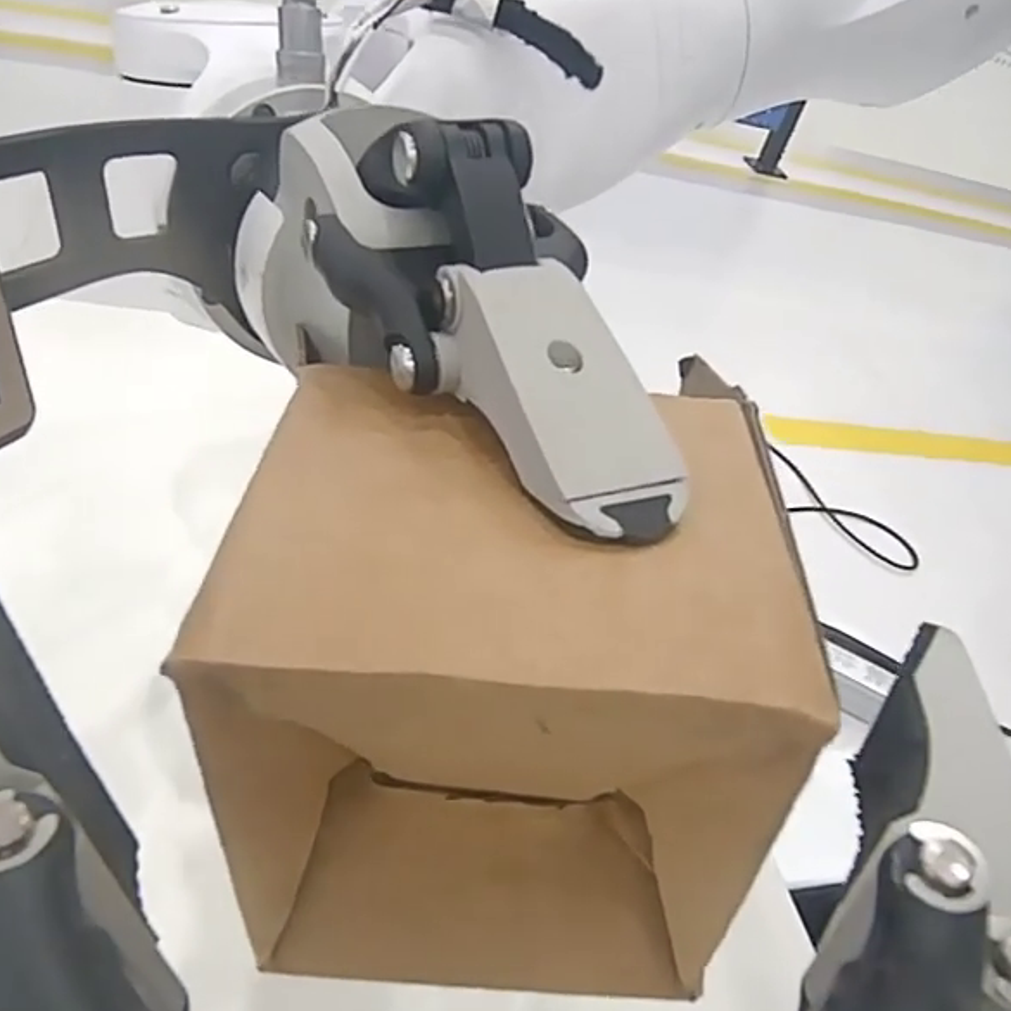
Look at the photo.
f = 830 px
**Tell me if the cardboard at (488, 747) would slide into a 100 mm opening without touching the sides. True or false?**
true

